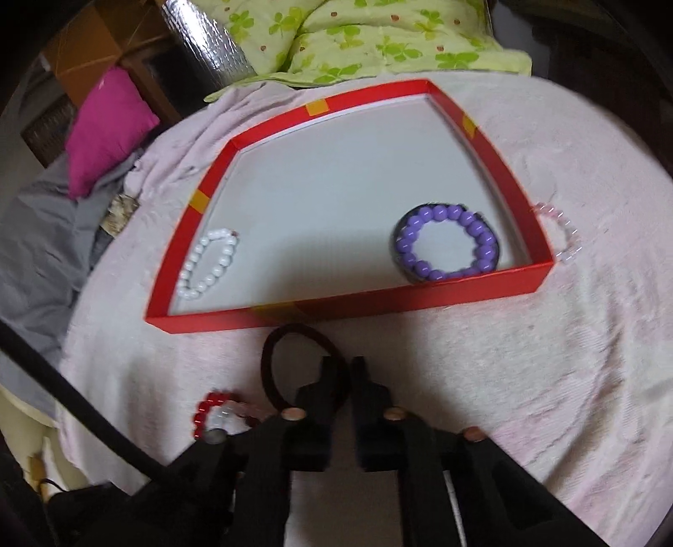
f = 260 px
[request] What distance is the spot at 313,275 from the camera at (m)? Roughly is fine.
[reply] approx. 0.16 metres
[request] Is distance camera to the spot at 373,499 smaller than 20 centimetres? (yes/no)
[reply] yes
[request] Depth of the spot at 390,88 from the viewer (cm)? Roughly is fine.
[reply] approx. 22 centimetres
